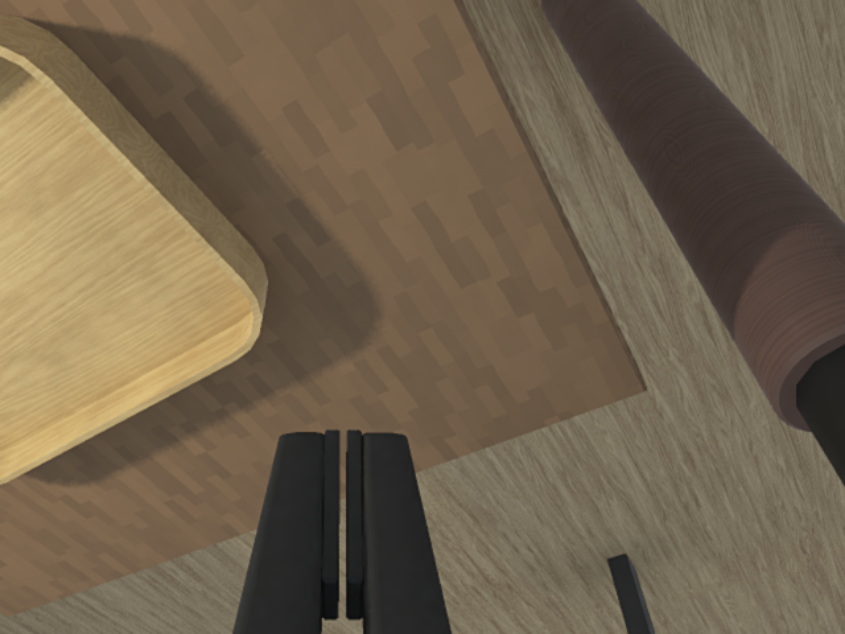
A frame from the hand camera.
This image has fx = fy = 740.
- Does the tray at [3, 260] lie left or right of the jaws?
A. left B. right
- A
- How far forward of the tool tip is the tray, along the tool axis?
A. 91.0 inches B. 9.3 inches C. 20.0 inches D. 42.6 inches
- B
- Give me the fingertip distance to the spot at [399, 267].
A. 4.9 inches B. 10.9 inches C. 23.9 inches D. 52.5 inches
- B
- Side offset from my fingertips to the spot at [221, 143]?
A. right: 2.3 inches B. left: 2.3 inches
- B
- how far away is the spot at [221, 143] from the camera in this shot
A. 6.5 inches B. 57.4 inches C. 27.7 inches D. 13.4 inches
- D
